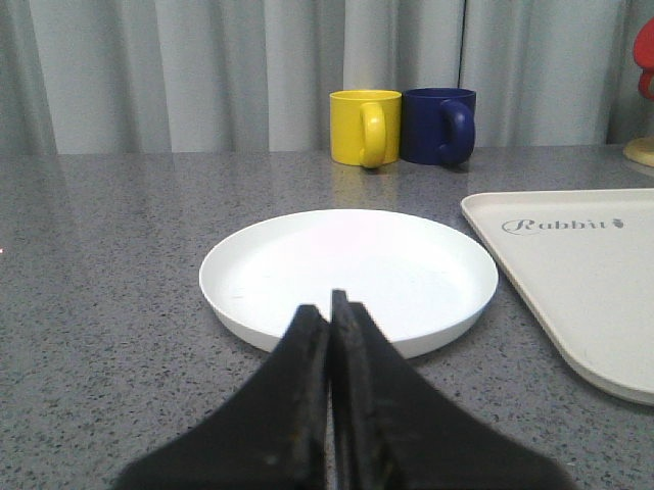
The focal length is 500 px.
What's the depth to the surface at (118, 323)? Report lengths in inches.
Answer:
11.7 inches
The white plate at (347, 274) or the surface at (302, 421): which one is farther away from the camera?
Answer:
the white plate at (347, 274)
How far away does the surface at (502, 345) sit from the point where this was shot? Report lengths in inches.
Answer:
10.6 inches
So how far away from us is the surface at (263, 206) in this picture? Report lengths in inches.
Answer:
19.3 inches
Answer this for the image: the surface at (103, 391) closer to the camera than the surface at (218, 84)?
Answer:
yes
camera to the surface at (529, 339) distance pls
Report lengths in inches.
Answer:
10.8 inches
